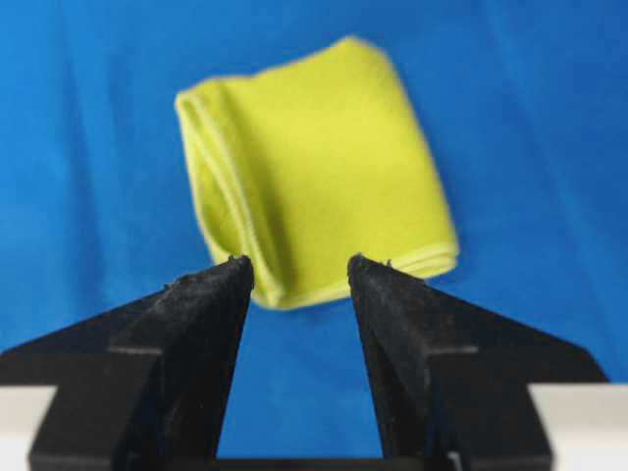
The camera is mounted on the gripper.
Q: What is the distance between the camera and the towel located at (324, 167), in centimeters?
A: about 38.1 cm
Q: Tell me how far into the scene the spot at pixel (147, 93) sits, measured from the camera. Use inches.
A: about 15.9 in
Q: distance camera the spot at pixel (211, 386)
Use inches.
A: about 4.9 in
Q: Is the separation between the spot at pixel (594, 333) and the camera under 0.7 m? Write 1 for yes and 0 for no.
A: 1
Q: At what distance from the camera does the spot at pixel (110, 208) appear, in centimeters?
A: about 37.8 cm
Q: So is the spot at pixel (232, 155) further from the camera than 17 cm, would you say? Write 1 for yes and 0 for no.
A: 1
